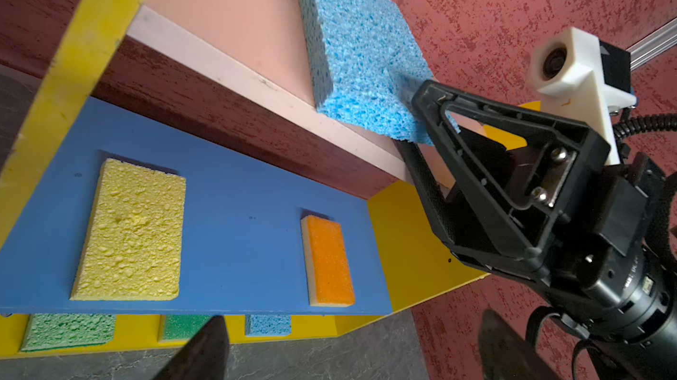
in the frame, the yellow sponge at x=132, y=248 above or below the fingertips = above
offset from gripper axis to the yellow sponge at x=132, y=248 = left 194 mm, down 117 mm
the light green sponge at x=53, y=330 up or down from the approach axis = down
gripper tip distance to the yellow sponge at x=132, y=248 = 277 mm
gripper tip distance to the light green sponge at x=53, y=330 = 387 mm
